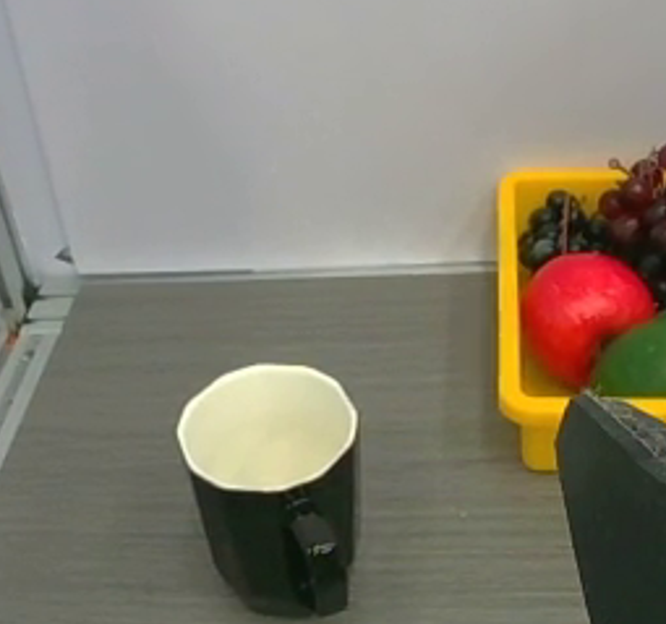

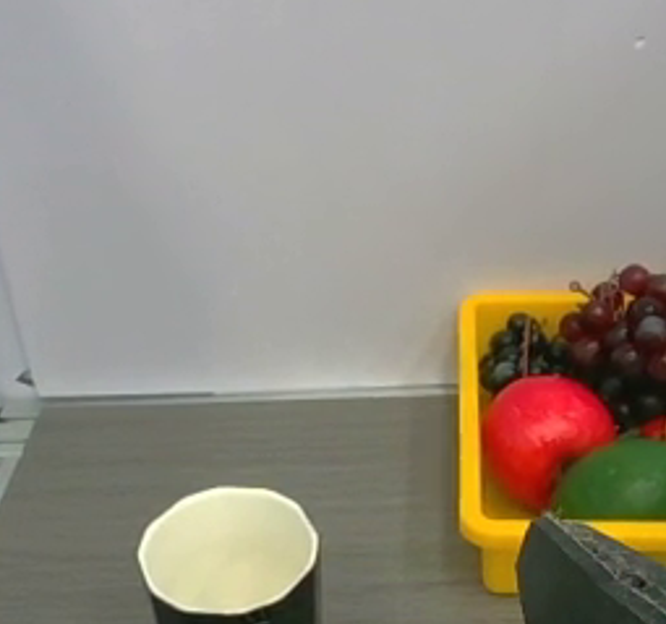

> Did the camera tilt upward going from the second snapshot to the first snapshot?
no
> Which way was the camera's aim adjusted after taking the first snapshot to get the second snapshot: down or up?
up
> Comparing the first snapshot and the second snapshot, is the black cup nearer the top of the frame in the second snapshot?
no
